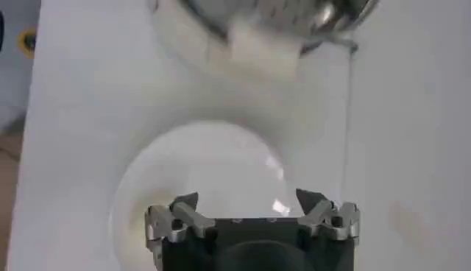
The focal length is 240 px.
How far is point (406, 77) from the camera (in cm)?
44.5
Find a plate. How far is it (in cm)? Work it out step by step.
Location: (199, 162)
Opposite edges: (111, 217), (276, 158)
Span in pixels = √((276 - 111)² + (217 - 158)²) = 175 px
True span ≈ 30.5 cm
Depth = focal length × true span / span in pixels = 240 × 30.5 / 175 = 41.8 cm
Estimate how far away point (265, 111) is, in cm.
47.7
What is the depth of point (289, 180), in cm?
49.7
